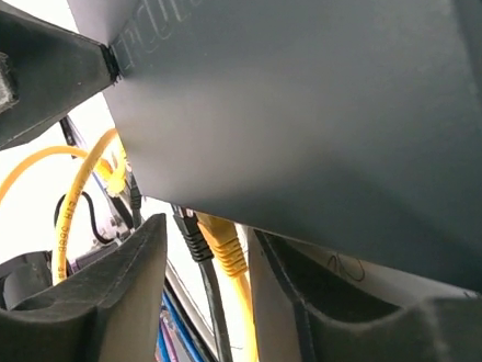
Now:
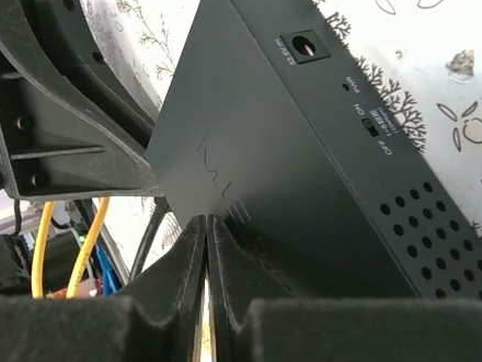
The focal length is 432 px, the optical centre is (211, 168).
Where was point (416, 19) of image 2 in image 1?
out of view
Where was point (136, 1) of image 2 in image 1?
out of view
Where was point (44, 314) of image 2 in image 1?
on the gripper
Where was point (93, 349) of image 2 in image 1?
on the gripper
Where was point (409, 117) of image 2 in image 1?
out of view
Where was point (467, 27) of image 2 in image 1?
out of view
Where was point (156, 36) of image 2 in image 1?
out of view
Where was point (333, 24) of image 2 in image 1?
out of view
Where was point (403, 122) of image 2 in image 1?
out of view
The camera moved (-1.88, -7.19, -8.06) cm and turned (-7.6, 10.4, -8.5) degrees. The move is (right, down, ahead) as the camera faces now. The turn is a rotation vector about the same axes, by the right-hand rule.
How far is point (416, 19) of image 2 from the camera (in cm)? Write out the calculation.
Same point in image 1: out of view, so can't triangulate
Estimated depth: about 9.4 cm
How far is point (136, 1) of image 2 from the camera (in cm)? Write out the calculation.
Same point in image 1: out of view, so can't triangulate
Estimated depth: about 21.2 cm
